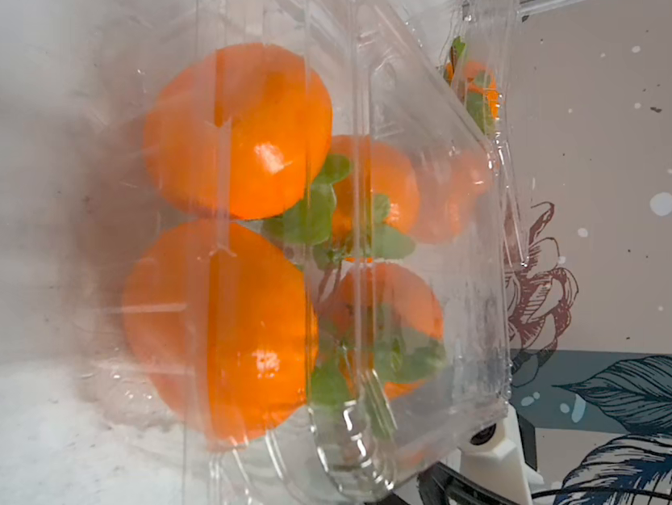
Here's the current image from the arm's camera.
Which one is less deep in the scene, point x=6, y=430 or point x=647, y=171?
point x=6, y=430
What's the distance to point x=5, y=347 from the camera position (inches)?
5.5
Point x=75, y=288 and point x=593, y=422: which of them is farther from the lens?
point x=593, y=422
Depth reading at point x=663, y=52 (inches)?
25.0
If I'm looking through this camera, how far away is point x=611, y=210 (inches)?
25.4
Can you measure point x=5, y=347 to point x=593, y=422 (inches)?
25.5
